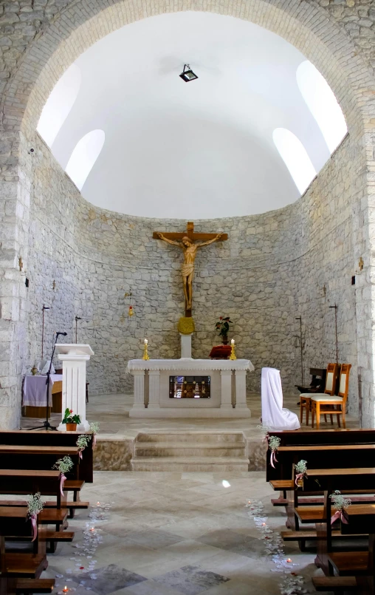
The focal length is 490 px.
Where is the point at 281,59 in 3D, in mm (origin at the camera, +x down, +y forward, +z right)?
(-4514, 9273, 1787)

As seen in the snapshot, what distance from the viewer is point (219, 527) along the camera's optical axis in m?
4.22

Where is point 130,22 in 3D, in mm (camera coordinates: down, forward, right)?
(-4246, 7551, -885)

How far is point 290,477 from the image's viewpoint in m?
4.73

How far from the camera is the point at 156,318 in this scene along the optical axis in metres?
13.3

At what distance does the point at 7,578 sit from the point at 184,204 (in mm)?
11700

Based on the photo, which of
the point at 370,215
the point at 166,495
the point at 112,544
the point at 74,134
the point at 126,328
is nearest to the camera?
the point at 112,544

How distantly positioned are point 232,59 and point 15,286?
20.6 ft

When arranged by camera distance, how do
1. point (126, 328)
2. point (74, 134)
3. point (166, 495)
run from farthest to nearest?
point (126, 328) → point (74, 134) → point (166, 495)

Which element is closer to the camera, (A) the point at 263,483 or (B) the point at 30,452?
(B) the point at 30,452

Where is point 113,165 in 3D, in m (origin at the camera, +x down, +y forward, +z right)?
(-3.42, 12.62, -1.92)

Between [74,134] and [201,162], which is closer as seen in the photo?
[74,134]

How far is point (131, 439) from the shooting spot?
6.41 metres

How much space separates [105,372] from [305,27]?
28.9ft

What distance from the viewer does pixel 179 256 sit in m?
13.6

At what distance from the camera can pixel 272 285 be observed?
42.1 ft

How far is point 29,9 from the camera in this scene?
7070 millimetres

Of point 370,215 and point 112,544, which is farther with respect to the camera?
point 370,215

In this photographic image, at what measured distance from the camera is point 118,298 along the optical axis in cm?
1294

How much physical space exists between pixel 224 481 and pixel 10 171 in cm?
508

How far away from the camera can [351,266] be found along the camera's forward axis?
8469mm

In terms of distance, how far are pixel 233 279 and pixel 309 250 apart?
2794mm

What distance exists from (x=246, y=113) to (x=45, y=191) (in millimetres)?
5067
